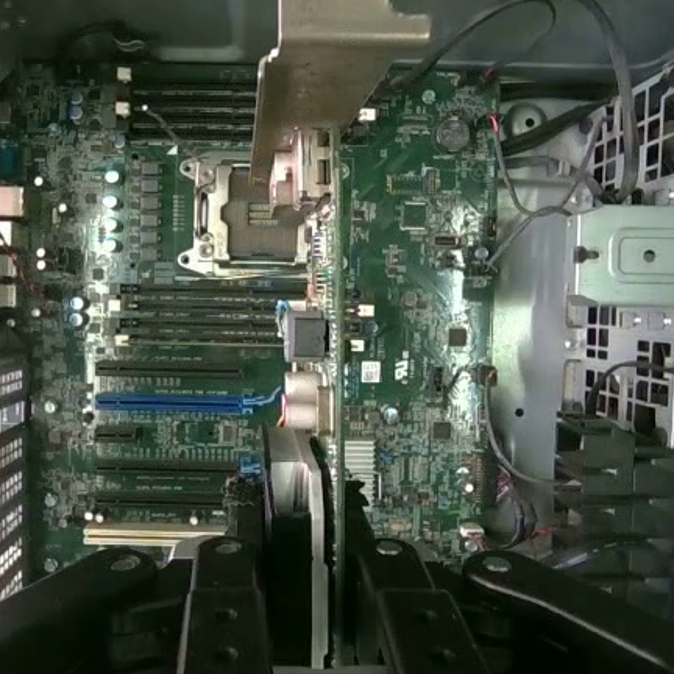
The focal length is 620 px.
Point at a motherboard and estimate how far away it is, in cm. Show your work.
Pixel: (188, 308)
Edges: (14, 319), (489, 319)
Size in pixels = 489 − 14 = 475 px
Physical size ≈ 29.3 cm
Distance from the camera = focal length × physical size / size in pixels = 620 × 29.3 / 475 = 38.2 cm
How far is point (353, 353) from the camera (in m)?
0.379
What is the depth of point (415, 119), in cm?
37.6
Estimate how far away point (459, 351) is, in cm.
38.1
